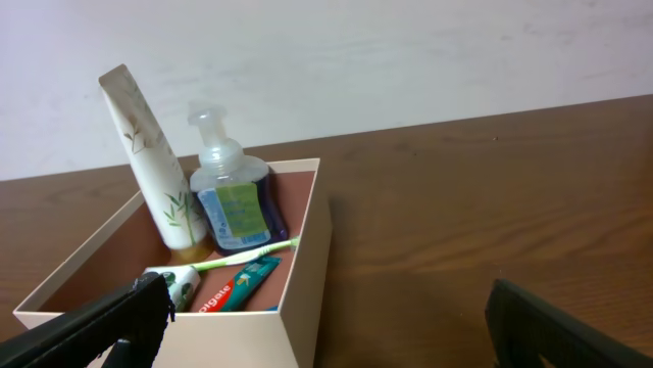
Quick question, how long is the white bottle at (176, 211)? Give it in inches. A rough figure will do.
8

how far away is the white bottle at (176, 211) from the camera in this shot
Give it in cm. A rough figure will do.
33

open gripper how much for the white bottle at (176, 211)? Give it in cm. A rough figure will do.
4

